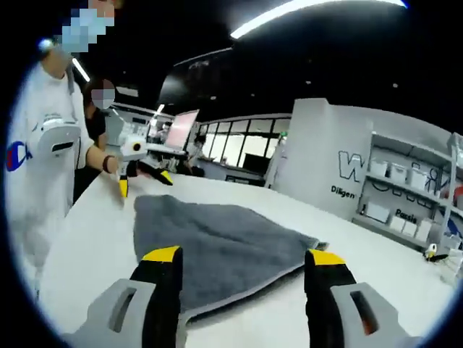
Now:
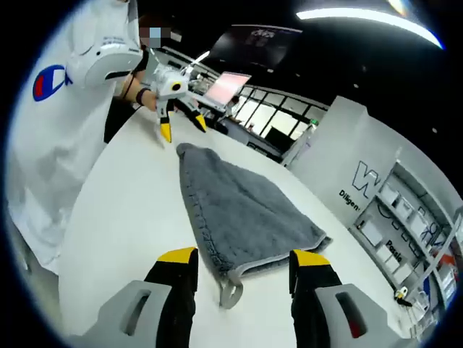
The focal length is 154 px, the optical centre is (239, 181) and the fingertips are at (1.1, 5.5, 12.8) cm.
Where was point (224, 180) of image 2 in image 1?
[179, 223]
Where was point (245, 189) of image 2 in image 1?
[205, 226]
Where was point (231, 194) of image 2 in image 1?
[188, 237]
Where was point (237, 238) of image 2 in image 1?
[196, 284]
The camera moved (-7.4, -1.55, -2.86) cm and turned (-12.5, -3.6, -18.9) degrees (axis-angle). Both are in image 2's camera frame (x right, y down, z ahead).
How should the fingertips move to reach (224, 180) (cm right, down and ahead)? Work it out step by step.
Match in image 1: (179, 223)
Lens distortion: too large to triangulate
Depth ~ 31.0 cm
Right of the camera = (x - centre x) * depth / focal length = (224 - 239) * 31.0 / 154 = -3.0 cm
Down from the camera = (y - centre y) * depth / focal length = (180 - 181) * 31.0 / 154 = -0.2 cm
From the fingertips = (right, down, depth) - fingertips = (-3.0, -0.2, 31.0) - (1.1, 5.5, 12.8) = (-4.1, -5.7, 18.2) cm
Would the fingertips close on that exact spot? no
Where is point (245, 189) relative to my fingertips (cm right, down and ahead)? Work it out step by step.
Match in image 1: (205, 226)
Lens distortion: small
Corrected for the turn = (205, 226) rotated by (12.5, 3.6, 18.9) degrees = (209, 180)
Shift in x = 209 - 245 = -36 px
Pixels from centre = 209 - 239 = -30 px
Depth = (focal length * move right - pixels from centre * move ahead) / shift = (154 * (-7.4) - (-30) * (-2.86)) / (-36) = (-1139.6 - 85.8) / (-36) = -1225.4 / (-36) = 34.0 cm
Right of the camera = (x - centre x) * depth / focal length = (245 - 239) * 34.0 / 154 = 1.3 cm
Down from the camera = (y - centre y) * depth / focal length = (189 - 181) * 34.0 / 154 = 1.8 cm
From the fingertips = (right, down, depth) - fingertips = (1.3, 1.8, 34.0) - (1.1, 5.5, 12.8) = (0.2, -3.7, 21.2) cm
Would the fingertips close on that exact spot? no
